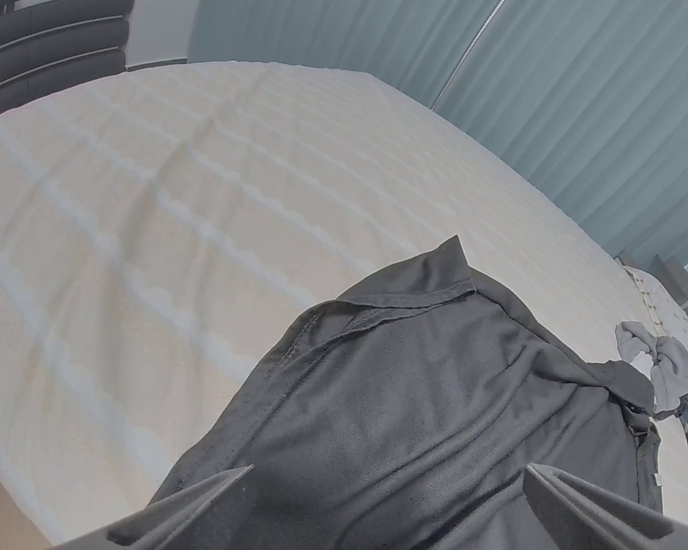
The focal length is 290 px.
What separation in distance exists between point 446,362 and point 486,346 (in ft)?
0.206

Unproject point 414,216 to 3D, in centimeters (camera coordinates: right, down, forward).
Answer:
(9.5, -8.3, 39.6)

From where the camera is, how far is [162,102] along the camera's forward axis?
380 mm

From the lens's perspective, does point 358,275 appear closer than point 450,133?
Yes

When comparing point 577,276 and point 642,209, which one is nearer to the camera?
point 577,276

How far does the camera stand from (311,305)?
0.765ft

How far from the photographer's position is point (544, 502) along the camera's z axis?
0.176 feet

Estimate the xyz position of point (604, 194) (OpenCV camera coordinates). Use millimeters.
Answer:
(1299, -481, 1137)

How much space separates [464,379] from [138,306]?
0.256 metres

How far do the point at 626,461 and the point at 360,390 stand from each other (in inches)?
15.42

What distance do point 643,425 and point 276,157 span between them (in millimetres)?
654

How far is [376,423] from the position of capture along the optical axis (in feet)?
0.563

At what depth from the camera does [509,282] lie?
384 mm

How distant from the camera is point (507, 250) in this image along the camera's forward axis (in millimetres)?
456

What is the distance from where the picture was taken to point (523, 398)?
8.99 inches

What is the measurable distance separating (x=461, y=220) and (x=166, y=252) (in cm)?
40.4

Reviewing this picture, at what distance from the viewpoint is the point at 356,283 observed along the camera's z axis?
10.04 inches

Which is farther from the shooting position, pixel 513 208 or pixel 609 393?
pixel 513 208

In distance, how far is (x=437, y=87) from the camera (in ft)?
4.200

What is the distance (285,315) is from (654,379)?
646 mm

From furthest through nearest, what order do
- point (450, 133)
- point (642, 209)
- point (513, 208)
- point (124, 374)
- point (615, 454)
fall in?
point (642, 209)
point (450, 133)
point (513, 208)
point (615, 454)
point (124, 374)

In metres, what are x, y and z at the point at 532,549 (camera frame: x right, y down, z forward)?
(0.138, 0.203, 0.127)

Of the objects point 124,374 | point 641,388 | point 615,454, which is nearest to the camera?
point 124,374
